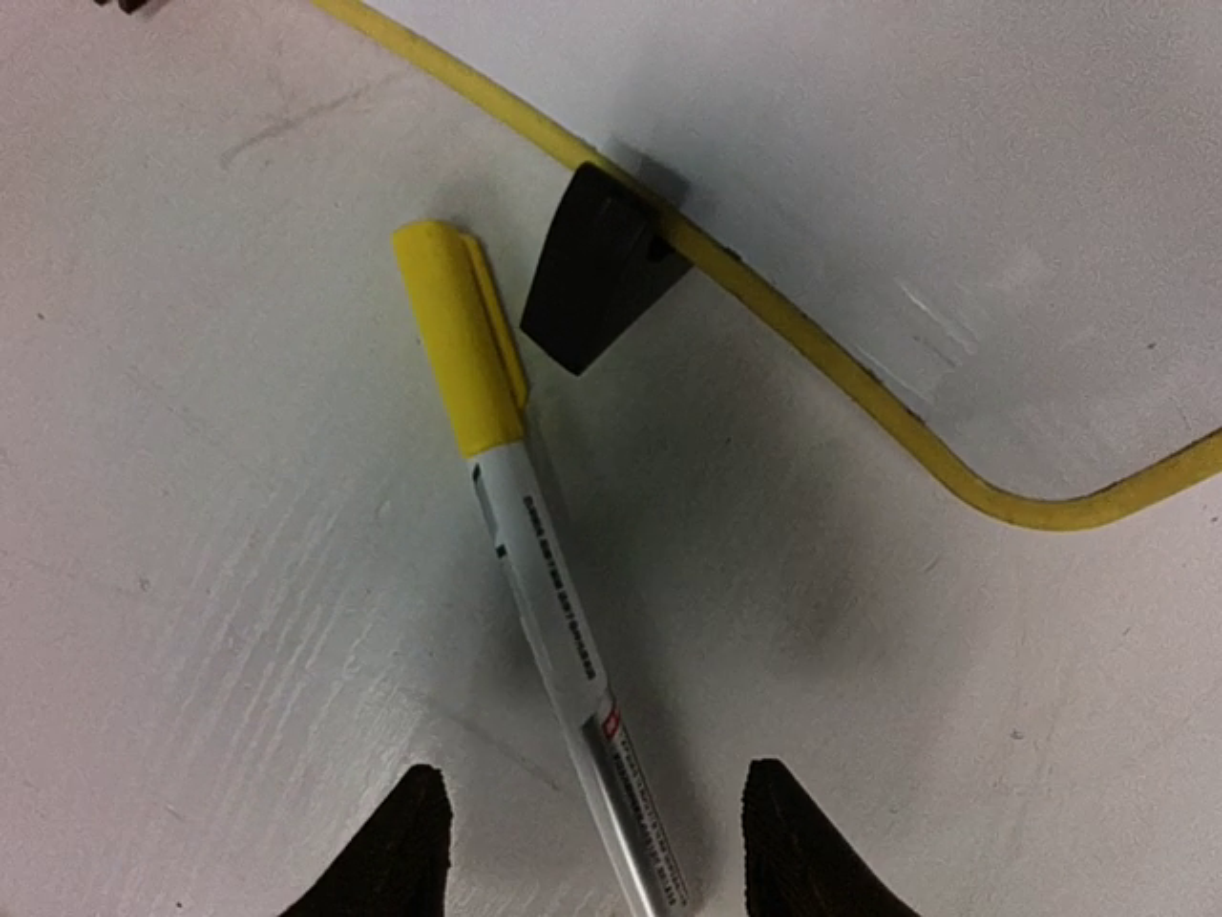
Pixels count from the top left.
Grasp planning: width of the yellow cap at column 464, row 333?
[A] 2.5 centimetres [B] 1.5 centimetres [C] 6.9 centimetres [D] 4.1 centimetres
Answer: B
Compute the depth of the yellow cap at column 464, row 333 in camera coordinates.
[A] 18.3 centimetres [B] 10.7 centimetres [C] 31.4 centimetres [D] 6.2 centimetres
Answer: B
